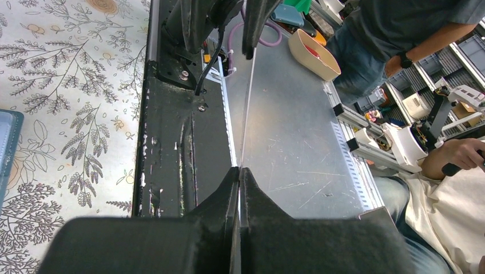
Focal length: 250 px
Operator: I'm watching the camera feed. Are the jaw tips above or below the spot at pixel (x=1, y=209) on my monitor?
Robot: Above
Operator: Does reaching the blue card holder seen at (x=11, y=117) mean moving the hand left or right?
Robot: Left
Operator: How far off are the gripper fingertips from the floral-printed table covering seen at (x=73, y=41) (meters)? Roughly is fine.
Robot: 0.27 metres
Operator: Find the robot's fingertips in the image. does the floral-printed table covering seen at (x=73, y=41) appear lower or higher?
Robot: Higher
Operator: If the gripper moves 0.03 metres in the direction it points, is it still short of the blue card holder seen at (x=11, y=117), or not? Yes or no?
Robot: Yes
